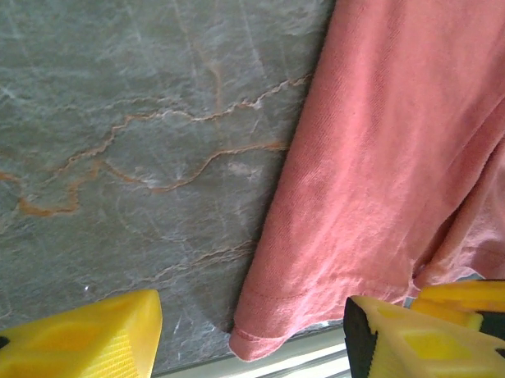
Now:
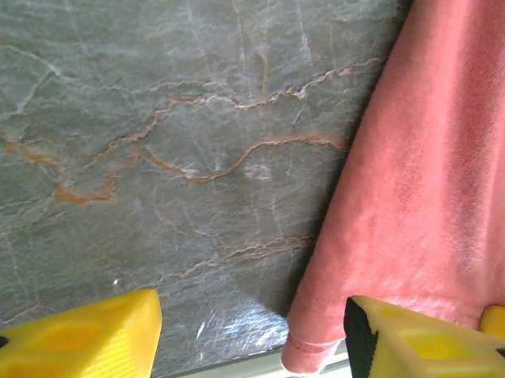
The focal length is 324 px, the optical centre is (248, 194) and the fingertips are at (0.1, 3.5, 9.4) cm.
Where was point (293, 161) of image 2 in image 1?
[255, 167]
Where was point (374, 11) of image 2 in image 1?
[323, 24]
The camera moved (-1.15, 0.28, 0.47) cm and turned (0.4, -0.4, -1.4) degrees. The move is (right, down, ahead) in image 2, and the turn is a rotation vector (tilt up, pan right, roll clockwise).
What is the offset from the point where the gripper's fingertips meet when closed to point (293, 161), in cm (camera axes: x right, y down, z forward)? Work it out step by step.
In image 1: (255, 167)
Lens distortion: small
Corrected for the turn = (255, 167) rotated by (-0.4, 0.4, 1.4) degrees = (258, 169)
Shift in x = 258 - 293 = -35 px
Pixels from centre = 258 - 248 = 10 px
Depth = (focal length * move right - pixels from centre * move ahead) / shift = (324 * (-1.15) - 10 * 0.47) / (-35) = (-372.6 - 4.7) / (-35) = -377.3 / (-35) = 10.8 cm
Right of the camera = (x - centre x) * depth / focal length = (293 - 248) * 10.8 / 324 = 1.5 cm
Down from the camera = (y - centre y) * depth / focal length = (161 - 194) * 10.8 / 324 = -1.1 cm
From the fingertips = (right, down, depth) - fingertips = (1.5, -1.1, 10.8) - (0.1, 3.5, 9.4) = (1.4, -4.6, 1.4) cm
Would closing now pinch that exact spot? no
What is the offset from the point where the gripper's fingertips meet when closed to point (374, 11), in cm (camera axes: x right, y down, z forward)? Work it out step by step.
In image 1: (323, 24)
Lens distortion: small
Corrected for the turn = (323, 24) rotated by (-0.4, 0.4, 1.4) degrees = (329, 28)
Shift in x = 329 - 374 = -45 px
Pixels from centre = 329 - 248 = 81 px
Depth = (focal length * move right - pixels from centre * move ahead) / shift = (324 * (-1.15) - 81 * 0.47) / (-45) = (-372.6 - 38.07) / (-45) = -410.67 / (-45) = 9.1 cm
Right of the camera = (x - centre x) * depth / focal length = (374 - 248) * 9.1 / 324 = 3.5 cm
Down from the camera = (y - centre y) * depth / focal length = (11 - 194) * 9.1 / 324 = -5.1 cm
From the fingertips = (right, down, depth) - fingertips = (3.5, -5.1, 9.1) - (0.1, 3.5, 9.4) = (3.4, -8.6, -0.3) cm
Would closing now pinch that exact spot? no
